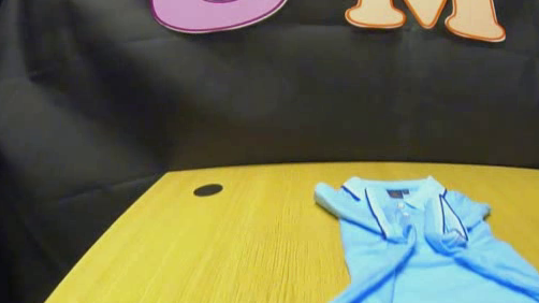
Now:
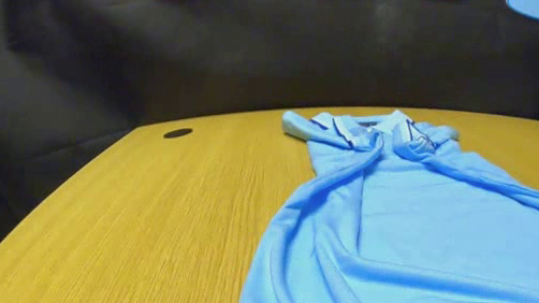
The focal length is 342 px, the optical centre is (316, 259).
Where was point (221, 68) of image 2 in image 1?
[252, 117]
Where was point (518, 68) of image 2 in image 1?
out of view
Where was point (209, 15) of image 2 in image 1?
[239, 60]
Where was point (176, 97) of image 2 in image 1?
[206, 143]
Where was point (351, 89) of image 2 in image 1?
[383, 143]
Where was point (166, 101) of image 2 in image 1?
[196, 147]
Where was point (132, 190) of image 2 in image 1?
[167, 268]
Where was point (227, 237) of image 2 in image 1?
out of view
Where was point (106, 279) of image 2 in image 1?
out of view
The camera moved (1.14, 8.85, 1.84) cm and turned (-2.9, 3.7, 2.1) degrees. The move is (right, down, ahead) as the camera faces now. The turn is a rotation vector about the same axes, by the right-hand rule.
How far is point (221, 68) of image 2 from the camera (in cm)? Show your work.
In image 1: (252, 117)
Lens distortion: too large to triangulate
Depth by eye ≈ 55.2 cm
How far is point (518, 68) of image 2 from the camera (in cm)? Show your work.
In image 1: out of view, so can't triangulate
Depth by eye ≈ 55.2 cm
